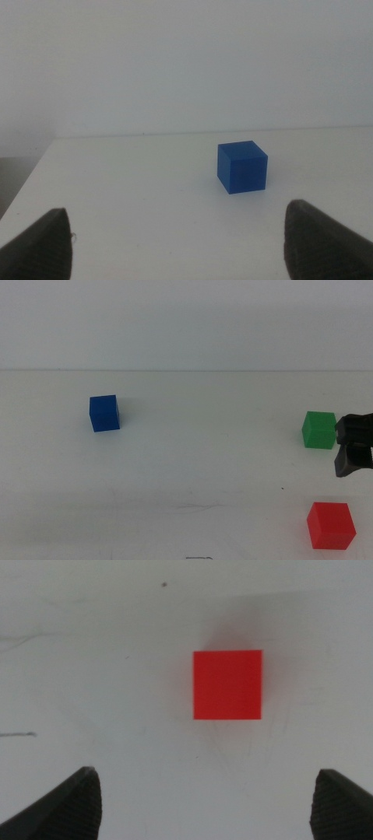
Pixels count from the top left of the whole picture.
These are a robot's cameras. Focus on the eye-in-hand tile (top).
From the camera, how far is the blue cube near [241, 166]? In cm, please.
Around 44.9 cm.

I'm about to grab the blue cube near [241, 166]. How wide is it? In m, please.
Around 0.068 m.

